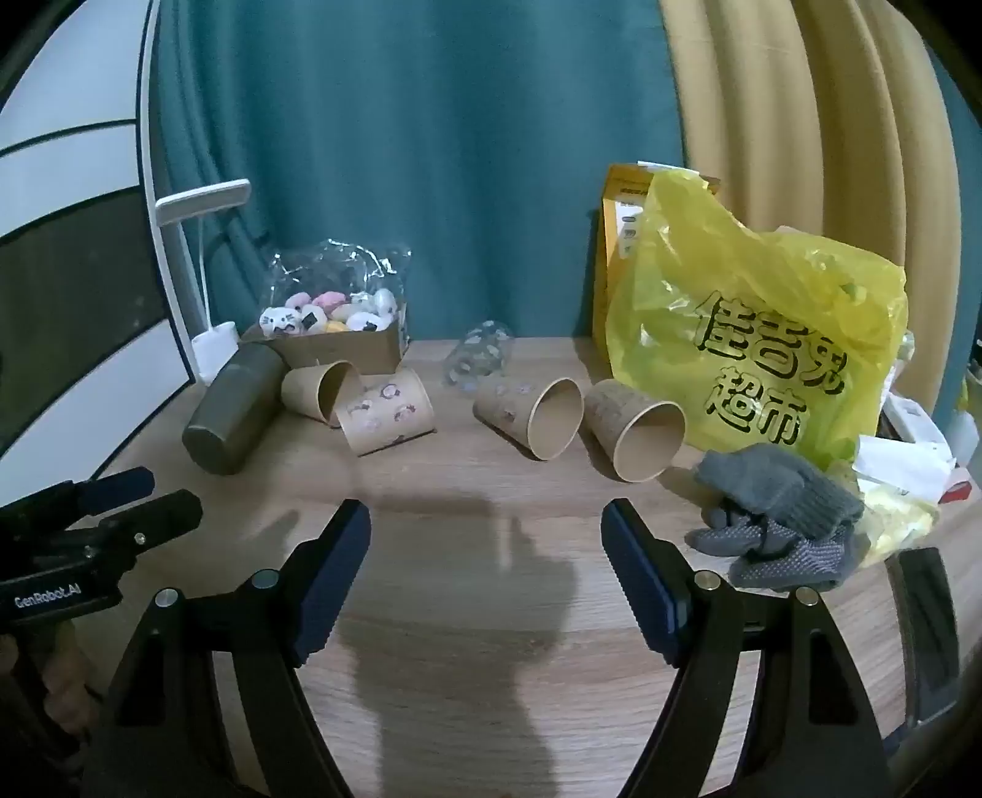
Measured across, the plain brown paper cup @ (390, 414) comes to 5.7cm.
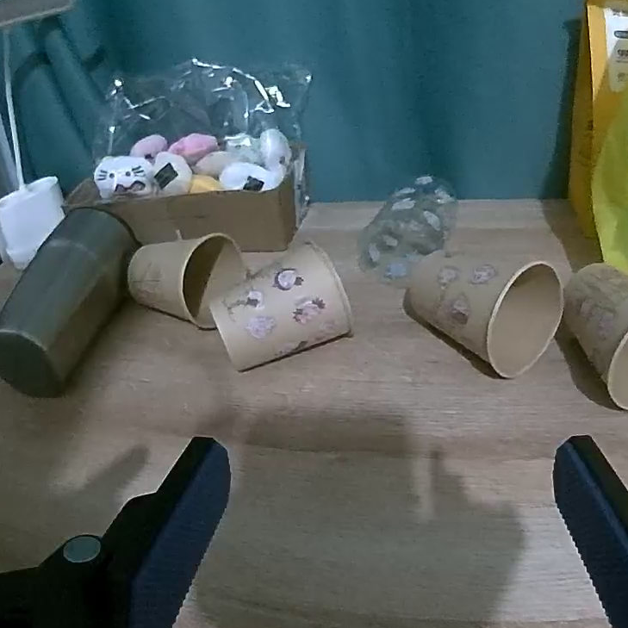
Measured across, the patterned brown paper cup @ (291, 306) comes to 5.7cm.
